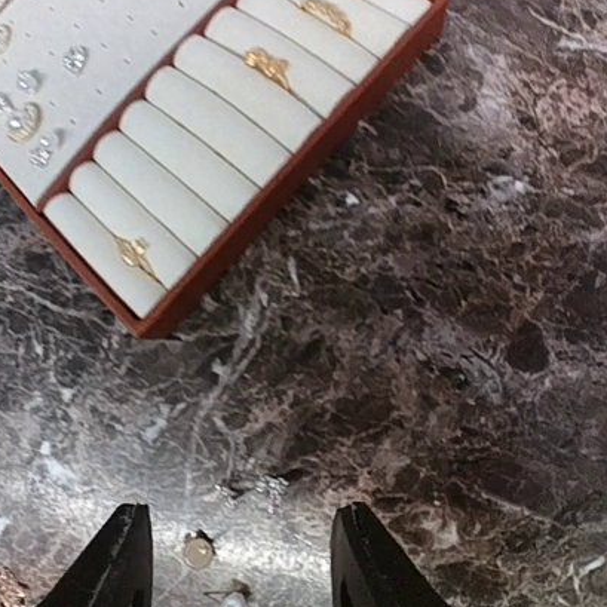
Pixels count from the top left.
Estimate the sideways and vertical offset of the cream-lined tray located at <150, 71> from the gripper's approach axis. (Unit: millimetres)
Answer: Left: 32 mm / up: 78 mm
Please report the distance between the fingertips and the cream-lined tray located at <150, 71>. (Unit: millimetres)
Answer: Approximately 145 mm
